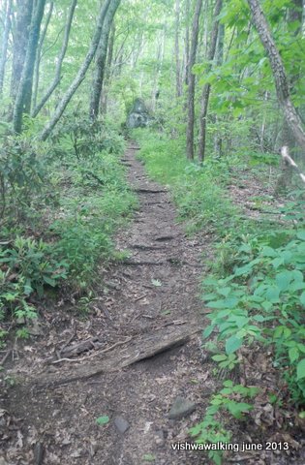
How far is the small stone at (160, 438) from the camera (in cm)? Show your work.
Endpoints: (158, 430), (161, 446)
Actual size: about 14.1 cm
Size in the image = sqrt((161 - 158)^2 + (446 - 430)^2) = 16 px
Focal length: about 340 px
Distance = focal length * actual size / size in the image = 340 * 14.1 / 16 = 299.6 cm
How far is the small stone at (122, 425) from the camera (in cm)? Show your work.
Endpoints: (114, 418), (127, 430)
Actual size: about 16.0 cm
Size in the image = sqrt((127 - 114)^2 + (430 - 418)^2) = 18 px
Distance = focal length * actual size / size in the image = 340 * 16.0 / 18 = 302.2 cm
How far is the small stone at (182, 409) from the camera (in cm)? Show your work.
Endpoints: (170, 408), (195, 408)
Actual size: about 23.2 cm
Size in the image = 195 - 170 = 25 px
Distance = focal length * actual size / size in the image = 340 * 23.2 / 25 = 315.5 cm
